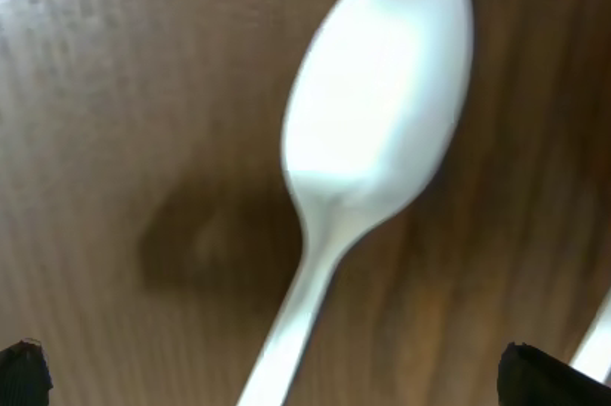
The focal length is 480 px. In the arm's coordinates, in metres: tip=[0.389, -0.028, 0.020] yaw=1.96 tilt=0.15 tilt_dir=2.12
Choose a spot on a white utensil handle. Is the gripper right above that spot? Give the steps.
White utensil handle: pixel (279, 360)
Where the gripper would land: (246, 281)
Error right in the image ≈ 0.009 m
Error up in the image ≈ -0.025 m
Image right, in the arm's axes = (cos(yaw), sin(yaw)) = (cos(1.96), sin(1.96)) = (-0.379, 0.925)
Image up, in the arm's axes = (-sin(yaw), cos(yaw)) = (-0.925, -0.379)
Move = error right · image right + error up · image up = 0.009 · (-0.379, 0.925) + (-0.025) · (-0.925, -0.379) = (0.020, 0.018) m
New position = tip + move = (0.389, -0.028) + (0.020, 0.018) = (0.409, -0.010) m
Length of the move = √(0.020² + 0.018²) = 0.027 m
Lined up (within 0.02 m)? 0.027 ≥ 0.02, so no
